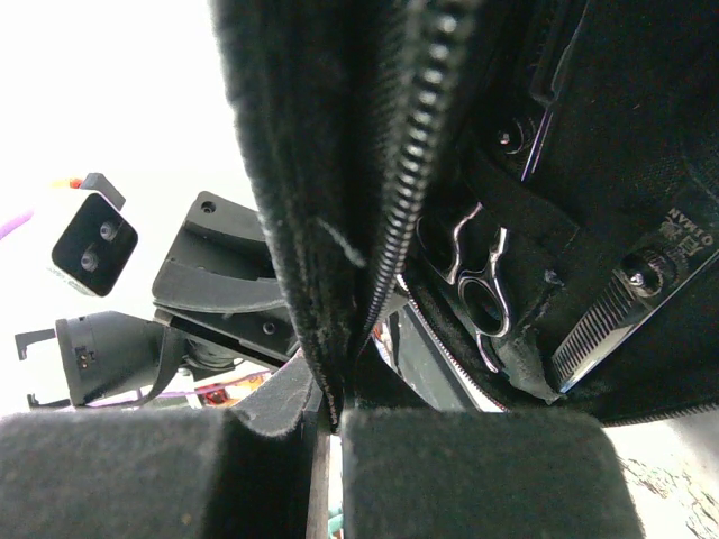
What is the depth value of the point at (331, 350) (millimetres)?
That's 87 millimetres.

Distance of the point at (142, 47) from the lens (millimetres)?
Depth: 590 millimetres.

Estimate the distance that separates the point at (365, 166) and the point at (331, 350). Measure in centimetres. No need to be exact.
It's about 4 centimetres.

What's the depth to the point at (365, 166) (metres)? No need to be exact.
I'd say 0.07 metres.

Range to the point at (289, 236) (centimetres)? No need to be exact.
That's 6 centimetres.

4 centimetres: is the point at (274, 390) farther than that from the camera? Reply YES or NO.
YES

